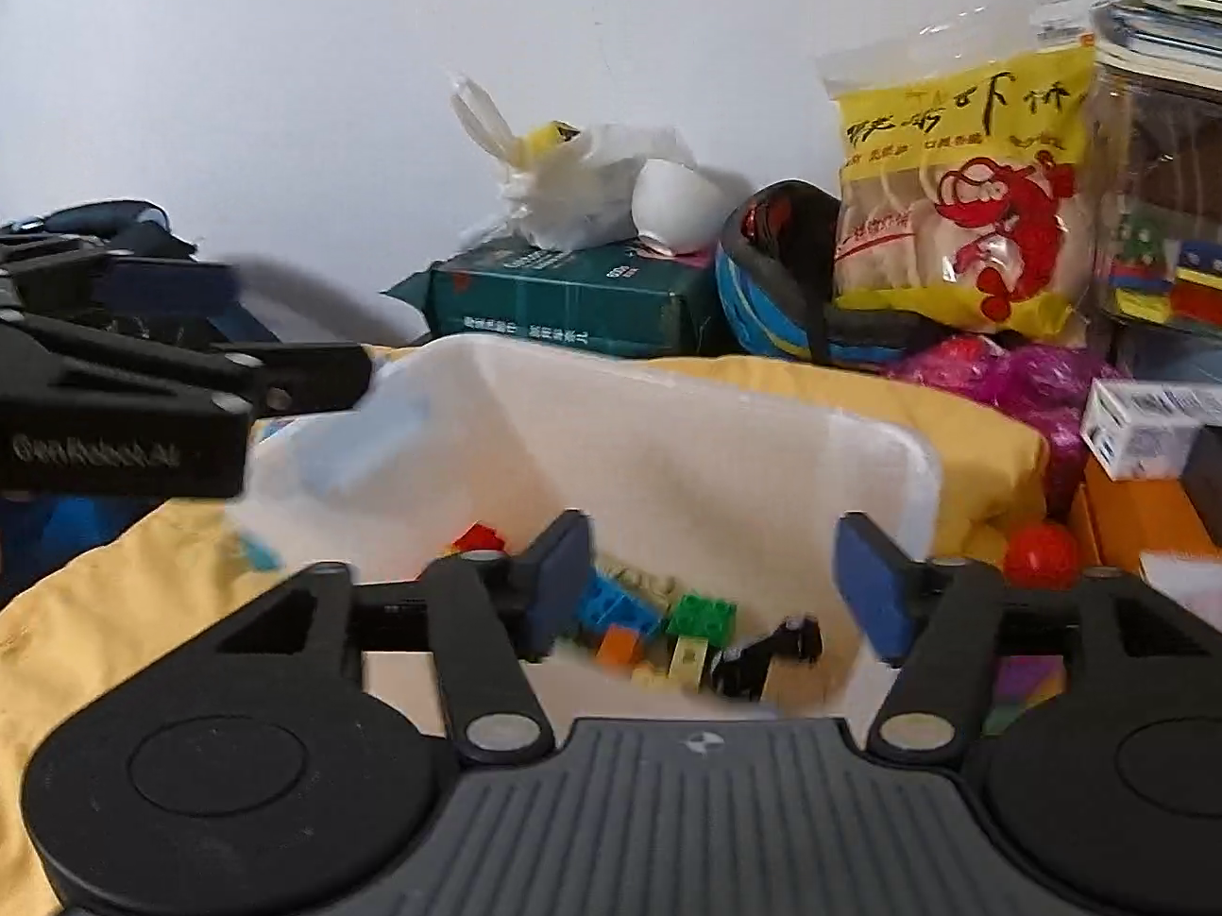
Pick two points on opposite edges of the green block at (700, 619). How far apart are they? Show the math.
Physical span ≈ 3.3 cm
Endpoints: (672, 612), (733, 627)
Span in pixels = sqrt((733 - 672)^2 + (627 - 612)^2) = 63 px
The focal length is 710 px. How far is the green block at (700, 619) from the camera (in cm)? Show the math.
Depth = focal length * physical span / span in pixels = 710 * 3.3 / 63 = 37.2 cm
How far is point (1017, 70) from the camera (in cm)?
51.8
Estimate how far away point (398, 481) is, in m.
0.342
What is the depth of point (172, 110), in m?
0.864
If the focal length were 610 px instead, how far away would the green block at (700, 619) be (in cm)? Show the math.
Depth = focal length * physical span / span in pixels = 610 * 3.3 / 63 = 32.0 cm
